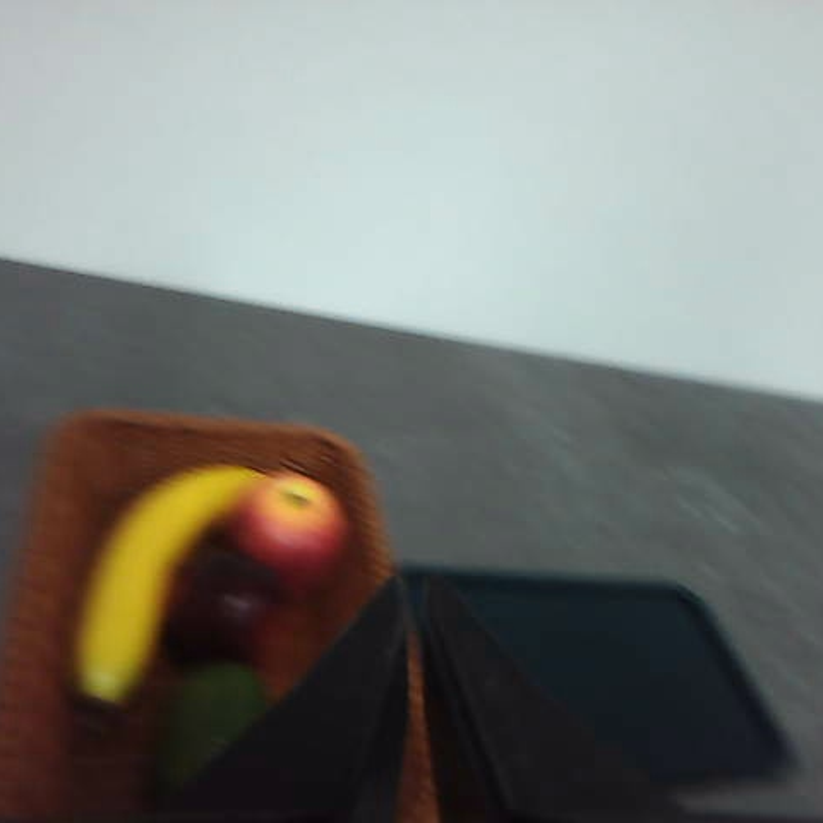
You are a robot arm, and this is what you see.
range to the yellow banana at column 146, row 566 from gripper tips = 0.338 meters.
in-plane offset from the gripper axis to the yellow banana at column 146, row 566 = 0.147 meters left / 0.155 meters down.
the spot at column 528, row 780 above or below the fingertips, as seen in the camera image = Below.
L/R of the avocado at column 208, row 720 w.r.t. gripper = Left.
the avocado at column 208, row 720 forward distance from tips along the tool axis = 0.173 meters.
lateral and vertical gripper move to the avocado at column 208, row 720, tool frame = 0.094 meters left / 0.180 meters down.
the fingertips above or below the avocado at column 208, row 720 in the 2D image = Above.
